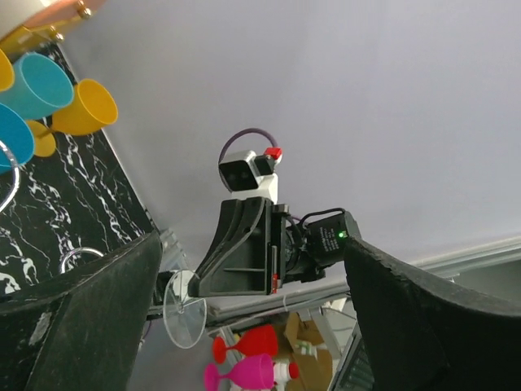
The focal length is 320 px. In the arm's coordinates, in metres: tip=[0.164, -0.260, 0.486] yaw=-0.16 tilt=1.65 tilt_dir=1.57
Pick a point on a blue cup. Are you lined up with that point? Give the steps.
Blue cup: at (29, 93)
Going straight down, the gripper lands: left of the picture
Gap right in the picture ~ -0.082 m (measured in the arm's xy plane; from this camera angle, the point appears right of the landing spot)
Gap up in the picture ~ 0.319 m
Picture right, in the arm's axes = (cos(yaw), sin(yaw)) = (cos(-0.16), sin(-0.16)) = (0.987, -0.159)
Picture up, in the arm's axes = (-sin(yaw), cos(yaw)) = (0.159, 0.987)
Move = gap right * picture right + gap up * picture up = -0.082 * (0.987, -0.159) + 0.319 * (0.159, 0.987) = (-0.030, 0.328) m
New position = tip + move = (0.164, -0.260) + (-0.030, 0.328) = (0.134, 0.068) m
Length of the move = sqrt((-0.030)**2 + 0.328**2) = 0.329 m
Lined up (within 0.02 m)? 0.329 >= 0.02, so no
